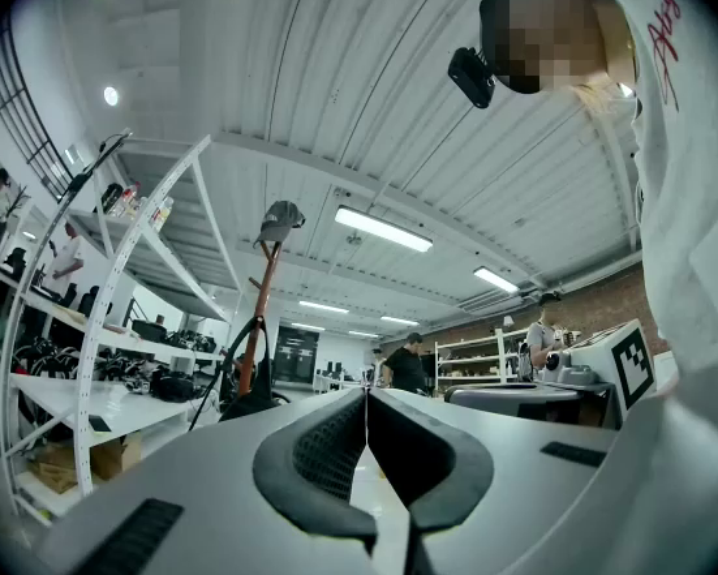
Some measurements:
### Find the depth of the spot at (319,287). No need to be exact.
4.5 m

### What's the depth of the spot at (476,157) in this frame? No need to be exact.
1.5 m

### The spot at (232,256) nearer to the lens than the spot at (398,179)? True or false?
false

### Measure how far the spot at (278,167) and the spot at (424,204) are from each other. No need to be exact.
1.7 m

